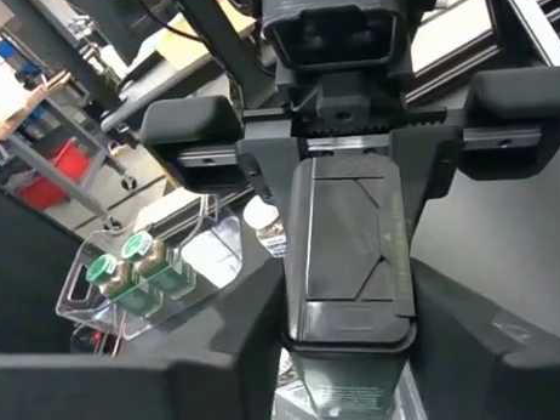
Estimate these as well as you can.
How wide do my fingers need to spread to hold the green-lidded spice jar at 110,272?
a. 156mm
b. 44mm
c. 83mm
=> b
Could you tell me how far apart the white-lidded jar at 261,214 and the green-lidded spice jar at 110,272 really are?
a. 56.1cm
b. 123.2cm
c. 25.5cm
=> c
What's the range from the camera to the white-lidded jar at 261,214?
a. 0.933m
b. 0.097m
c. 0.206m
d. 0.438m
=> d
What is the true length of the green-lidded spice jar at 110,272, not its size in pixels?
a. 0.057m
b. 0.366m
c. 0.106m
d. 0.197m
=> c
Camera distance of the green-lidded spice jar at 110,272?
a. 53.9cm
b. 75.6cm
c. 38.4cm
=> a
